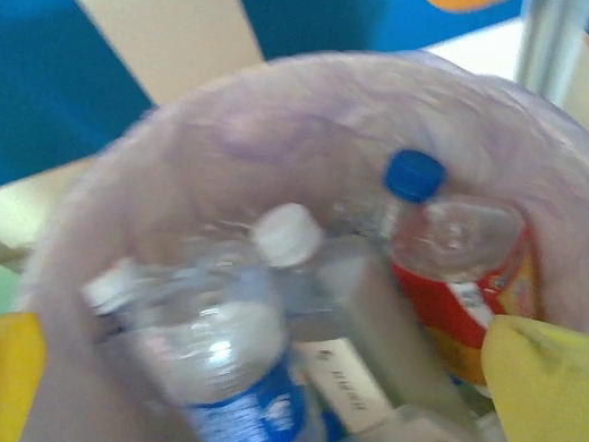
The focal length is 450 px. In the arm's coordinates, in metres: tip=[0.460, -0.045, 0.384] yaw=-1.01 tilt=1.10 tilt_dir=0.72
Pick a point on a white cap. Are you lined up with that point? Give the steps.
White cap: at (286, 236)
Going straight down, the gripper lands at: (359, 424)
Offset right in the image ≈ -0.019 m
Offset up in the image ≈ 0.076 m
Image right, in the arm's axes = (cos(yaw), sin(yaw)) = (cos(-1.01), sin(-1.01)) = (0.532, -0.847)
Image up, in the arm's axes = (-sin(yaw), cos(yaw)) = (0.847, 0.532)
Move = offset right × image right + offset up × image up = -0.019 × (0.532, -0.847) + 0.076 × (0.847, 0.532) = (0.054, 0.057) m
Target = tip + move = (0.460, -0.045) + (0.054, 0.057) = (0.514, 0.012) m
Distance to move = √(0.054² + 0.057²) = 0.079 m
Lined up (within 0.02 m)? 0.079 ≥ 0.02, so no
